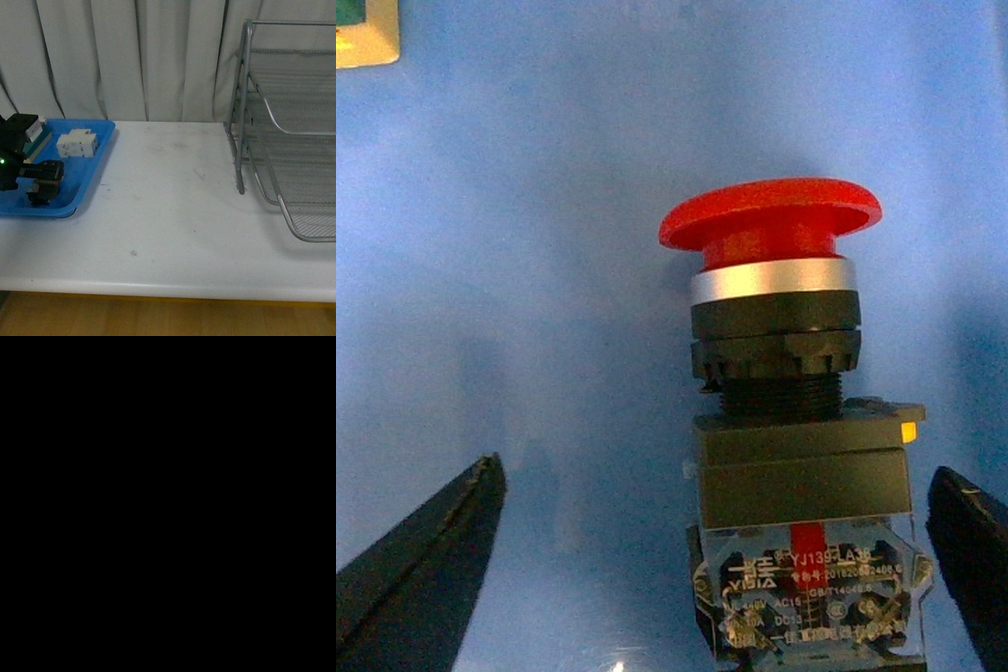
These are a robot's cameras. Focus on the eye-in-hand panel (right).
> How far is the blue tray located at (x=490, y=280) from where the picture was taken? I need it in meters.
0.119 meters
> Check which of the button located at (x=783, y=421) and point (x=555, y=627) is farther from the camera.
point (x=555, y=627)
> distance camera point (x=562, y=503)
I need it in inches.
4.5 inches
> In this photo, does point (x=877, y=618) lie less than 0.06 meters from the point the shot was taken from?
no
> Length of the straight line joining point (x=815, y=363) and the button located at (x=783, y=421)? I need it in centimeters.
1.0 centimeters
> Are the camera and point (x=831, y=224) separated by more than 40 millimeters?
yes
